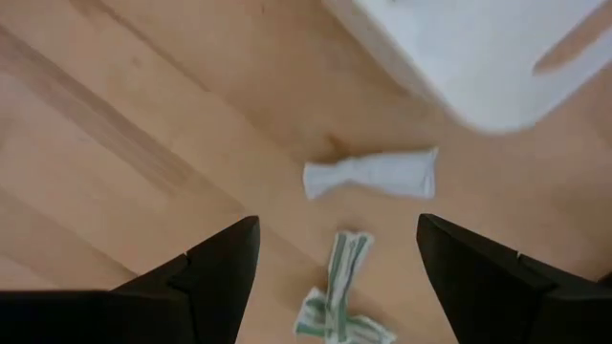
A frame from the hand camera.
- What is the distance between the camera and the small white packet at pixel (371, 176)? [millimetres]
- roughly 197 mm
- Depth-wise, which is further back, the green-and-white striped strip at pixel (341, 292) or the white tray at pixel (469, 57)?
- the green-and-white striped strip
- camera to the bare wooden table at pixel (125, 143) distance pls
[millimetres]
- roughly 189 mm
- Now determine: point (82, 232) or point (208, 61), which is farther from the camera?
- point (82, 232)
- Tell me the distance from the viewpoint to point (385, 166). [millimetres]
- roughly 196 mm
- Does the gap between the lens and point (94, 267) exceed 100 mm? Answer yes or no.
- yes
